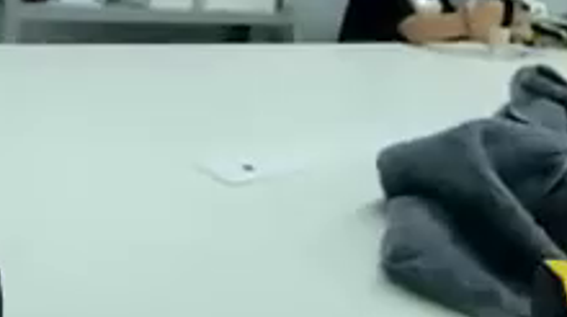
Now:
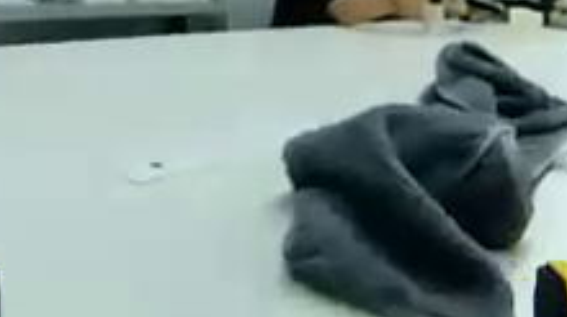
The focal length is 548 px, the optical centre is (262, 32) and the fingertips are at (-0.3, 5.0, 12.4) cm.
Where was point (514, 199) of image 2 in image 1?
out of view
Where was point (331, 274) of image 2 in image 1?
[430, 276]
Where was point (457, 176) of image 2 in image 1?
[543, 190]
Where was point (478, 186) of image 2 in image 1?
[562, 201]
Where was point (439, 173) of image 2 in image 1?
[528, 187]
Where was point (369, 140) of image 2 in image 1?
[466, 153]
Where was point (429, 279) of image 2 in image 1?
[520, 284]
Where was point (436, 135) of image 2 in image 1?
[524, 151]
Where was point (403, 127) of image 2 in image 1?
[496, 142]
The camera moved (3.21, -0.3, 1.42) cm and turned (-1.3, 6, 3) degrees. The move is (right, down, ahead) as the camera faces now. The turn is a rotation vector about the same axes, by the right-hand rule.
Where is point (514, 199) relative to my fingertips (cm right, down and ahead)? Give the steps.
Same point in image 1: out of view, so can't triangulate
Estimated depth ≈ 29.0 cm
Right of the camera ≈ 15.0 cm
Down from the camera ≈ 9.9 cm
Offset = (right, down, depth) − fingertips = (15.0, 9.9, 29.0) − (-0.3, 5.0, 12.4) = (15.3, 4.9, 16.6) cm
Would closing now pinch that exact spot? no
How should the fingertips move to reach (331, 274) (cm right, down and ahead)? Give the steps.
Same point in image 1: (430, 276)
Lens distortion: too large to triangulate
Estimated depth ≈ 25.6 cm
Right of the camera ≈ 3.5 cm
Down from the camera ≈ 12.2 cm
Offset = (right, down, depth) − fingertips = (3.5, 12.2, 25.6) − (-0.3, 5.0, 12.4) = (3.8, 7.2, 13.2) cm
Would closing now pinch that exact spot? no
